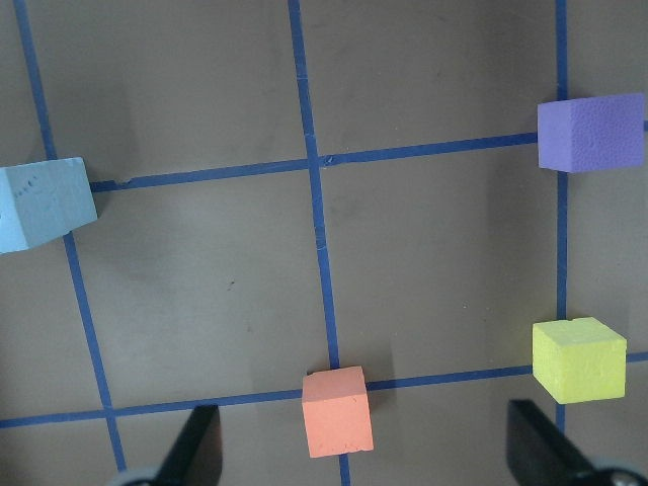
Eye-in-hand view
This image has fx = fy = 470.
camera range to the spot at <120, 20>:
41.9 cm.
the spot at <411, 466> / the spot at <474, 247> distance:
25.3 cm.
real distance the spot at <120, 20> to the spot at <2, 50>:
11.3 cm.
direct distance the spot at <379, 72>–the spot at <375, 85>:
1.2 cm.
the spot at <375, 85> depth (from camera):
43.2 cm.
greater camera distance (the spot at <411, 466>, the spot at <2, 50>):
The spot at <411, 466>.
